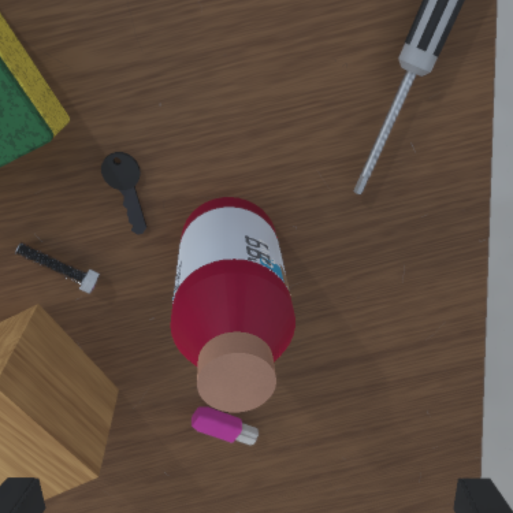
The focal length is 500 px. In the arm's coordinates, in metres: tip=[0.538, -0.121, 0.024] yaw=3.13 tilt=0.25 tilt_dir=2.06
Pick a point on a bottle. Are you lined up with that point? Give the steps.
Bottle: at (231, 303)
Where the gripper would land: (235, 287)
Error right in the picture ≈ -0.002 m
Error up in the picture ≈ -0.004 m
Picture right, in the arm's axes = (cos(yaw), sin(yaw)) = (cos(3.13), sin(3.13)) = (-1.000, 0.012)
Picture up, in the arm's axes = (-sin(yaw), cos(yaw)) = (-0.012, -1.000)
Move = error right × picture right + error up × picture up = -0.002 × (-1.000, 0.012) + (-0.004) × (-0.012, -1.000) = (0.002, 0.004) m
Target = tip + move = (0.538, -0.121) + (0.002, 0.004) = (0.540, -0.117) m
Length of the move = √(0.002² + 0.004²) = 0.004 m
Lined up (within 0.02 m)? 0.004 < 0.02, so yes
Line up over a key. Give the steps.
Key: at (126, 186)
Where the gripper would land: (235, 287)
Error right in the picture ≈ -0.053 m
Error up in the picture ≈ 0.013 m
Picture right, in the arm's axes = (cos(yaw), sin(yaw)) = (cos(3.13), sin(3.13)) = (-1.000, 0.012)
Picture up, in the arm's axes = (-sin(yaw), cos(yaw)) = (-0.012, -1.000)
Move = error right × picture right + error up × picture up = -0.053 × (-1.000, 0.012) + 0.013 × (-0.012, -1.000) = (0.053, -0.014) m
Target = tip + move = (0.538, -0.121) + (0.053, -0.014) = (0.591, -0.135) m
Length of the move = √(0.053² + (-0.014)²) = 0.055 m
Lined up already (within 0.02 m)? 0.055 ≥ 0.02, so no
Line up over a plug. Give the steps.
Plug: at (223, 426)
Where the gripper would land: (235, 287)
Error right in the picture ≈ -0.016 m
Error up in the picture ≈ -0.159 m
Picture right, in the arm's axes = (cos(yaw), sin(yaw)) = (cos(3.13), sin(3.13)) = (-1.000, 0.012)
Picture up, in the arm's axes = (-sin(yaw), cos(yaw)) = (-0.012, -1.000)
Move = error right × picture right + error up × picture up = -0.016 × (-1.000, 0.012) + (-0.159) × (-0.012, -1.000) = (0.018, 0.159) m
Target = tip + move = (0.538, -0.121) + (0.018, 0.159) = (0.556, 0.038) m
Length of the move = √(0.018² + 0.159²) = 0.160 m
Lined up already (within 0.02 m)? 0.160 ≥ 0.02, so no
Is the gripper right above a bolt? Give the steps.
Bolt: at (59, 267)
Where the gripper would land: (235, 287)
Error right in the picture ≈ -0.097 m
Error up in the picture ≈ -0.029 m, after correcting for the viewing angle (in raw pixels, the point is above the landing spot)
Picture right, in the arm's axes = (cos(yaw), sin(yaw)) = (cos(3.13), sin(3.13)) = (-1.000, 0.012)
Picture up, in the arm's axes = (-sin(yaw), cos(yaw)) = (-0.012, -1.000)
Move = error right × picture right + error up × picture up = -0.097 × (-1.000, 0.012) + (-0.029) × (-0.012, -1.000) = (0.097, 0.028) m
Target = tip + move = (0.538, -0.121) + (0.097, 0.028) = (0.635, -0.093) m
Length of the move = √(0.097² + 0.028²) = 0.101 m
Lined up (within 0.02 m)? 0.101 ≥ 0.02, so no
